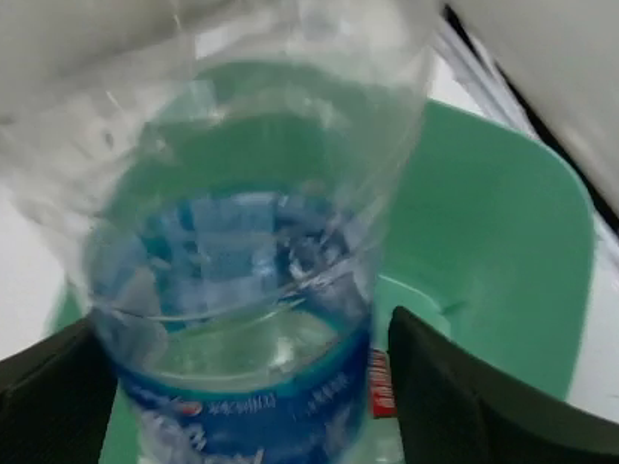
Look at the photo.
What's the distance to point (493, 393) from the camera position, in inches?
Somewhere near 3.6 inches.
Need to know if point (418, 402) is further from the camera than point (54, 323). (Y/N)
N.
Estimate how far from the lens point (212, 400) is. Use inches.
Roughly 4.5 inches from the viewpoint.
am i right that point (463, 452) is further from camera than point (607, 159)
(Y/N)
N.
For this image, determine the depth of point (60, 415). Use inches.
Approximately 4.2 inches.
